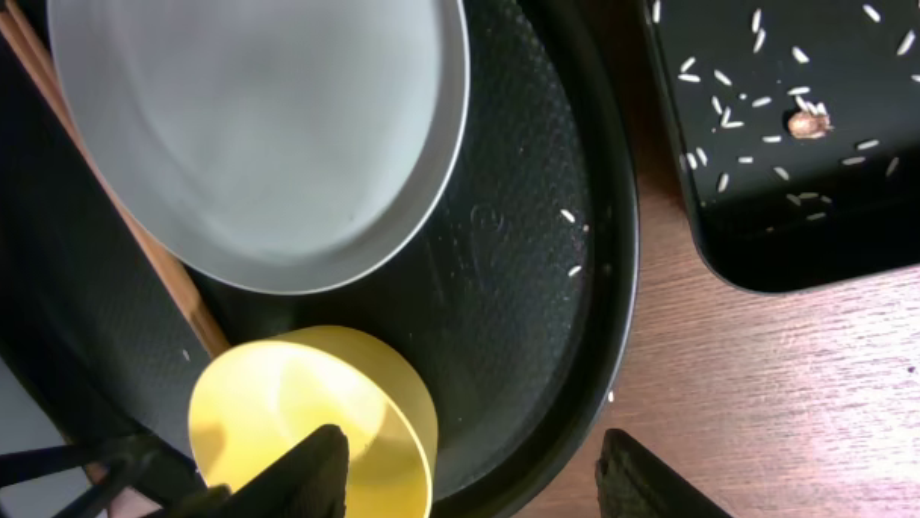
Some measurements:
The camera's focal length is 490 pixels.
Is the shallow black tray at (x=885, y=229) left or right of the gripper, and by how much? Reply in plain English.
It's 0.142 meters to the right.
